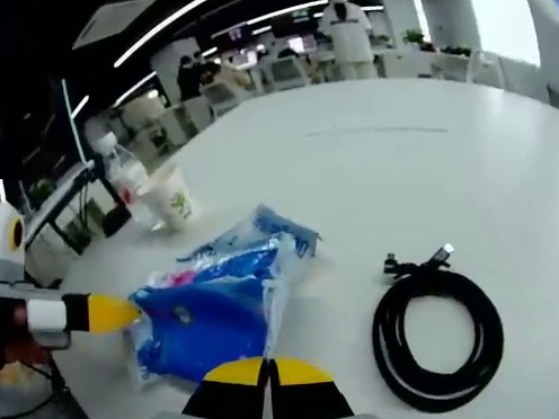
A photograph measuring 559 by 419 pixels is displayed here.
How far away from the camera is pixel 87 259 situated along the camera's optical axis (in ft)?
1.24

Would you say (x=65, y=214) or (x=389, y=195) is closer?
(x=389, y=195)

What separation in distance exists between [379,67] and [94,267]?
130.22 inches

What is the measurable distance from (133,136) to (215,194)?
178.72 inches

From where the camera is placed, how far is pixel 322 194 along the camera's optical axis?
0.963ft

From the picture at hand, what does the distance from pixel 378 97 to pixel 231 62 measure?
3355 millimetres

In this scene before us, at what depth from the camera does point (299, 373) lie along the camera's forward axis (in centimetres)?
7.8

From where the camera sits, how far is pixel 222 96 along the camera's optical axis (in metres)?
2.53

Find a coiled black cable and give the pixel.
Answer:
[437, 335]

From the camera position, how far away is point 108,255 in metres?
0.35

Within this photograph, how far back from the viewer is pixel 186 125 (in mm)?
3525

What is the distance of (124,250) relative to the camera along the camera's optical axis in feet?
1.13

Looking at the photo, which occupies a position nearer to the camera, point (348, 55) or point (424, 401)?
point (424, 401)

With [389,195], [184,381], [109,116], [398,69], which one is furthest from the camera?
[109,116]

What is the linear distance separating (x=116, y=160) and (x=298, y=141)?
323mm

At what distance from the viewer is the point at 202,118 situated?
315.9 centimetres

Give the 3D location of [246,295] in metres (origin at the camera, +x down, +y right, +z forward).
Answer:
(0.045, -0.017, 0.118)

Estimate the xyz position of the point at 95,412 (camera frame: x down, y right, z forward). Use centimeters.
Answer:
(20.6, -19.4, 12.0)
